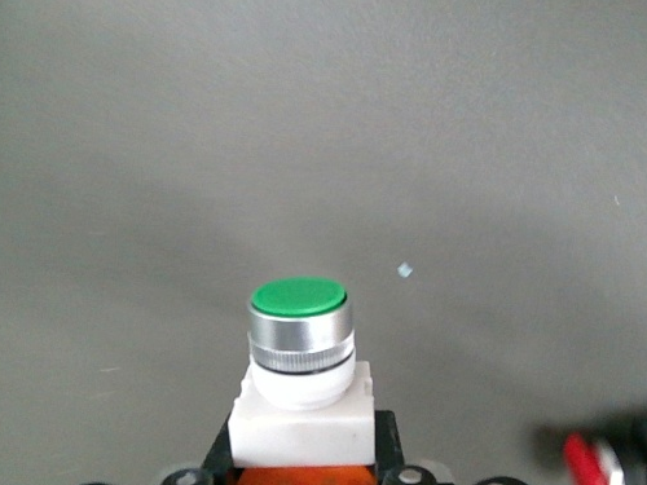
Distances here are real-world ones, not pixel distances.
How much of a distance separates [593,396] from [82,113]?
0.988 ft

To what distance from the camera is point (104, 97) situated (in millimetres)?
249

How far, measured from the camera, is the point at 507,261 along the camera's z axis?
245mm

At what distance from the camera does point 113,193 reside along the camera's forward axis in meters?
0.263

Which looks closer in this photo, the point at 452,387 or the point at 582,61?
the point at 582,61

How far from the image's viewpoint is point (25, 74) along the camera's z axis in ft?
0.825

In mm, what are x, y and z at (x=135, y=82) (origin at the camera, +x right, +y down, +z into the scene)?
(-89, -76, 245)

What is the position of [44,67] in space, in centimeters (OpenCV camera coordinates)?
(-13.3, -8.3, 24.9)

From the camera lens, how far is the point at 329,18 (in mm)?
226

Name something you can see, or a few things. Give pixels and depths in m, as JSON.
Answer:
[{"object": "green-capped button", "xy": [302, 377], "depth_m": 0.124}]

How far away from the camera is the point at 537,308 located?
25.0cm

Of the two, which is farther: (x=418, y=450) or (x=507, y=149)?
(x=418, y=450)

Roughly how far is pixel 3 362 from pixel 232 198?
7.12 inches

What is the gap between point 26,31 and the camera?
0.245 metres

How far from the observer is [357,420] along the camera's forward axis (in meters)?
0.125

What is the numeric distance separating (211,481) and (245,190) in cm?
16.1

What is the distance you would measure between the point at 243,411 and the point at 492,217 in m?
0.161

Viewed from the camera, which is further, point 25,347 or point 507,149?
point 25,347
